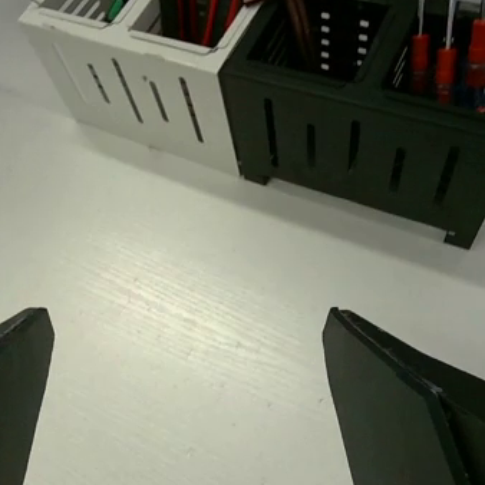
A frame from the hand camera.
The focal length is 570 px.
Suppose a fan blew on the white container @ (139, 85) from the side that faces the centre of the picture. Which way would it get pushed, right or left?

Left.

After exchanging the two side halves of this picture, would the right half contain the part of the black container @ (340, 129)?

No.

